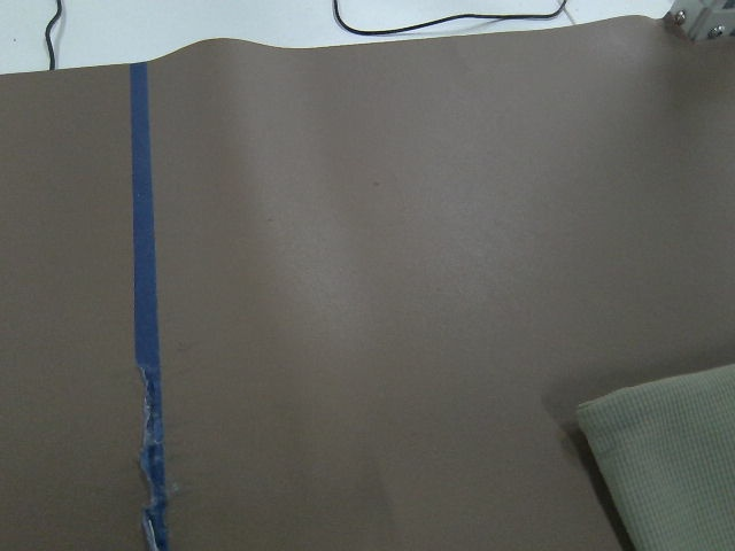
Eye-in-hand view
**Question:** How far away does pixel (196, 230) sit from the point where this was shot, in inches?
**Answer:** 10.5 inches

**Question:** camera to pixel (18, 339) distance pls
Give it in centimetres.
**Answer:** 23.1 centimetres

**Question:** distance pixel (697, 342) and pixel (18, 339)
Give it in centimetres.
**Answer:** 31.0 centimetres

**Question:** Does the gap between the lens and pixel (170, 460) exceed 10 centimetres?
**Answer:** yes

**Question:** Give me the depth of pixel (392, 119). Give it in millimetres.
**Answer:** 315 millimetres

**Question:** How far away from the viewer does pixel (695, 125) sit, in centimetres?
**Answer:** 33.3 centimetres

